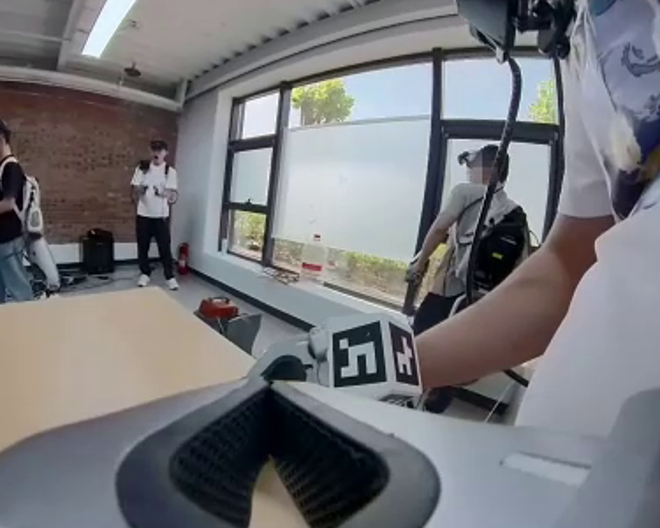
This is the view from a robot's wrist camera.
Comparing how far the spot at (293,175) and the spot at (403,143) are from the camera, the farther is the spot at (293,175).
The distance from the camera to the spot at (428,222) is 209 centimetres.
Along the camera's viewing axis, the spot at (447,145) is 199 centimetres out.
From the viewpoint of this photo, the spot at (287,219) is 289 centimetres away.
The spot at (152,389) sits 40 centimetres from the camera.
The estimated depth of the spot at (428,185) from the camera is 205 centimetres.
